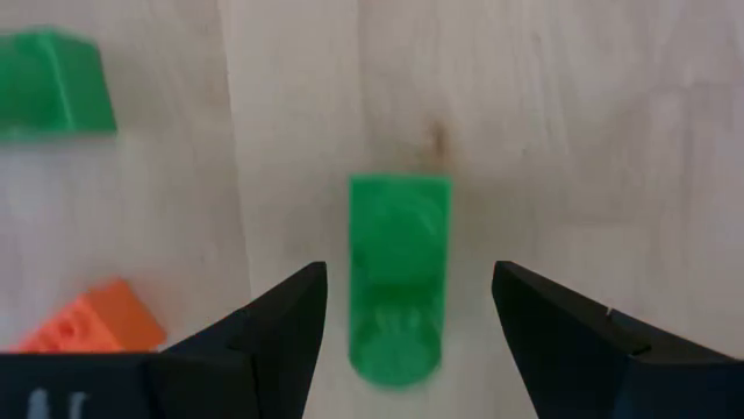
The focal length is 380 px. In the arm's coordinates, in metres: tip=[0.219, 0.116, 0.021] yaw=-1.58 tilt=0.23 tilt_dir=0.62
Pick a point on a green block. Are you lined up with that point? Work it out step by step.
Green block: at (399, 277)
Going straight down, the gripper lands at: (410, 274)
Offset right in the image: about -0.003 m
Offset up in the image: about 0.001 m
Image right, in the arm's axes = (cos(yaw), sin(yaw)) = (cos(-1.58), sin(-1.58)) = (-0.009, -1.000)
Image up, in the arm's axes = (-sin(yaw), cos(yaw)) = (1.000, -0.009)
Move = offset right * image right + offset up * image up = -0.003 * (-0.009, -1.000) + 0.001 * (1.000, -0.009) = (0.001, 0.003) m
Target = tip + move = (0.219, 0.116) + (0.001, 0.003) = (0.220, 0.119) m
Length of the move = sqrt(0.001^2 + 0.003^2) = 0.003 m
Lined up (within 0.02 m)? 0.003 < 0.02, so yes
